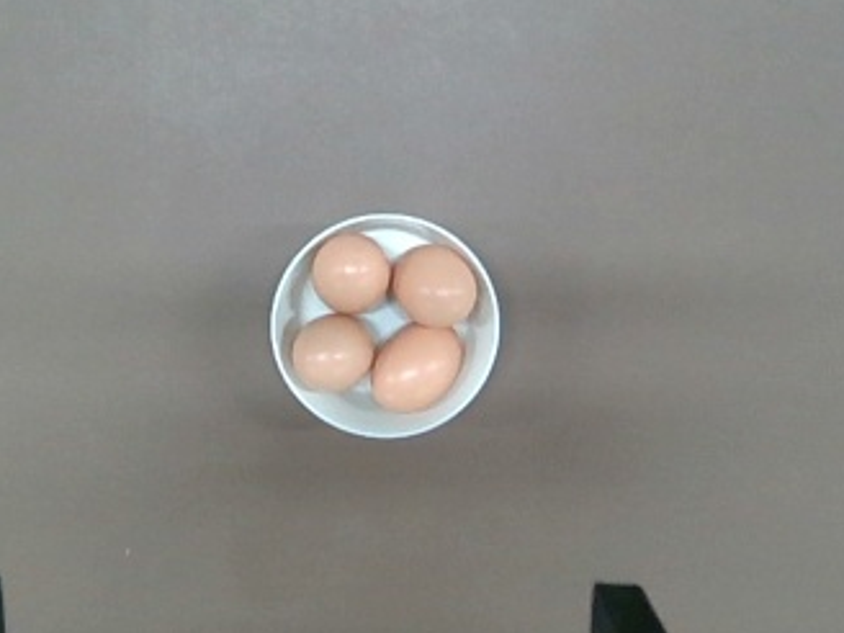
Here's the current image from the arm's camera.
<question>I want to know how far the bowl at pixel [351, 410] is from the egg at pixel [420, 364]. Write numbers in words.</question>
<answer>Five centimetres</answer>
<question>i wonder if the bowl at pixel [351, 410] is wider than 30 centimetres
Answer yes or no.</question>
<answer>No</answer>
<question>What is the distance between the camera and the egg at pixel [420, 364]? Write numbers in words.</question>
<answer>Fifty-two centimetres</answer>
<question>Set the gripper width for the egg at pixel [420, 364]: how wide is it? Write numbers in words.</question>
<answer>Four centimetres</answer>
